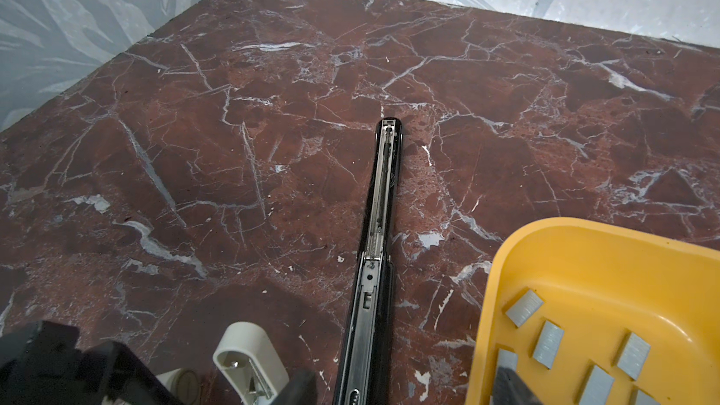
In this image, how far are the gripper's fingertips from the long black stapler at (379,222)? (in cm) 14.7 cm.
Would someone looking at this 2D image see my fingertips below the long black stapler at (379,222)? Yes.
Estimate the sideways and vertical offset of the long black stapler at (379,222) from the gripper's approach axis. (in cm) Left: 1.5 cm, down: 2.3 cm.
